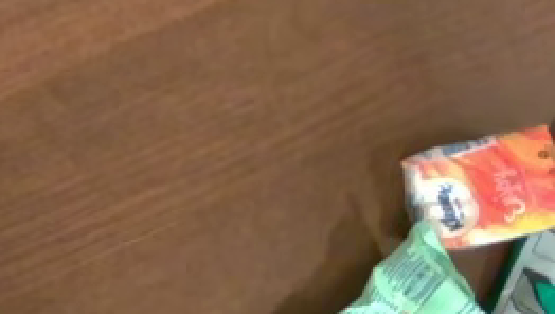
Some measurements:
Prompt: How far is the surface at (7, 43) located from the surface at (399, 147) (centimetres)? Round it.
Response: roughly 23 centimetres

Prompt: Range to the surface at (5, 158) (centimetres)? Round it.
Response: roughly 36 centimetres

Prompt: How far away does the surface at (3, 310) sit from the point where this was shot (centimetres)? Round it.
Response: roughly 34 centimetres

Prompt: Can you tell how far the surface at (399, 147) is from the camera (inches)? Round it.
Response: roughly 16 inches

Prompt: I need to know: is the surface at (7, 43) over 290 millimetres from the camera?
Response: yes

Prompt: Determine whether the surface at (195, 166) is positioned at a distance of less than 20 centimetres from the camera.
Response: no

